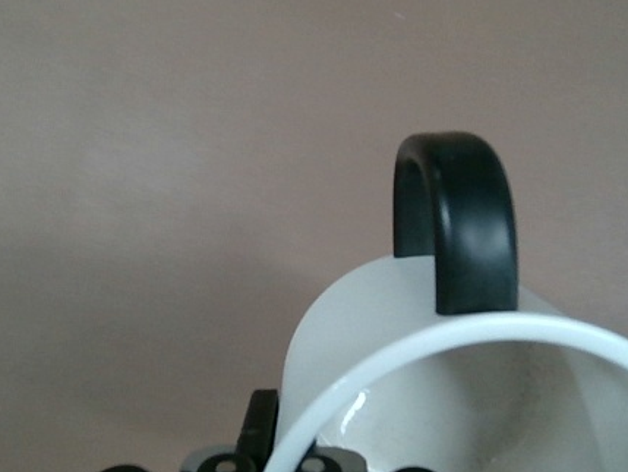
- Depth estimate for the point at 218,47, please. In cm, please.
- 37.4 centimetres
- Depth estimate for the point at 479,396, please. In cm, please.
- 18.9 centimetres
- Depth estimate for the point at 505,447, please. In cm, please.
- 18.5 centimetres
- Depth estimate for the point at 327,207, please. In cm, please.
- 35.8 centimetres
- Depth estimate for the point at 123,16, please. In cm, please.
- 38.3 centimetres
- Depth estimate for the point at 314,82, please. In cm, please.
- 36.5 centimetres
